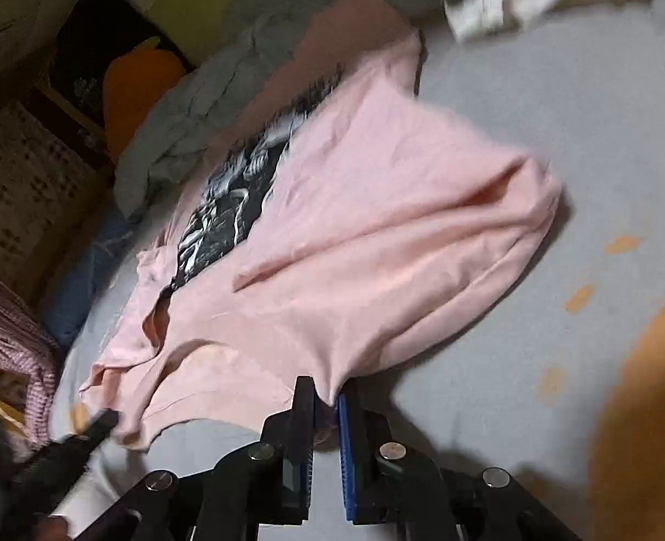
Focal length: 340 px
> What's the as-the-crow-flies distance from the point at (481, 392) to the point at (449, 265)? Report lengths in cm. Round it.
5 cm
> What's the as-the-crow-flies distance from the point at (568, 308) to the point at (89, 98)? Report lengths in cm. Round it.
159 cm
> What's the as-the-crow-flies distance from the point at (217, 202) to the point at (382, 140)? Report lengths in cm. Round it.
26 cm
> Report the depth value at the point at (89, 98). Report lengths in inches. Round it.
39 in
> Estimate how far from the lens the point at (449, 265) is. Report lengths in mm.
114 mm
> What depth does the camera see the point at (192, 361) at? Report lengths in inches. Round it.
8 in
